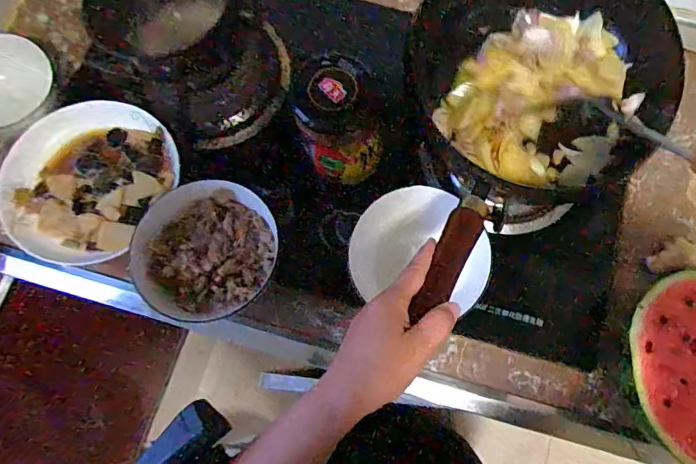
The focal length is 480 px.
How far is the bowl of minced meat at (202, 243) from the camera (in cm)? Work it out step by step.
Edge pixels: (129, 251), (278, 251)
True size ≈ 16.3 cm
Apparent size = 278 - 129 = 149 px
Distance = focal length * true size / apparent size = 480 * 16.3 / 149 = 52.5 cm
